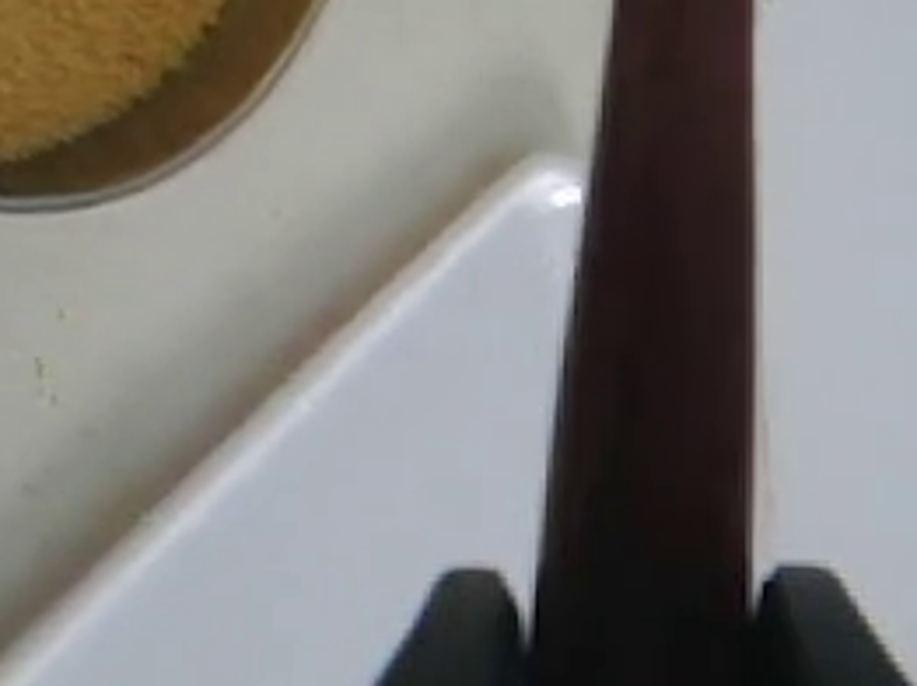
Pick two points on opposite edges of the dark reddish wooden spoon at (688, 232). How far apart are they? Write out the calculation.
Actual size ≈ 1.1 cm
Edges: (584, 225), (755, 237)
Apparent size = √((755 − 584)² + (237 − 225)²) = 171 px
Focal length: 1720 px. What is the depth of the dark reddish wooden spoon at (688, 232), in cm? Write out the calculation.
Depth = focal length × actual size / apparent size = 1720 × 1.1 / 171 = 11.1 cm
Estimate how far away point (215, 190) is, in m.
0.408
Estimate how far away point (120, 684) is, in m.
0.406
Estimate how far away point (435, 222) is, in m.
0.482
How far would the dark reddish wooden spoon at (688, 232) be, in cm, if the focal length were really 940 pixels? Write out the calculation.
Depth = focal length × actual size / apparent size = 940 × 1.1 / 171 = 6.0 cm
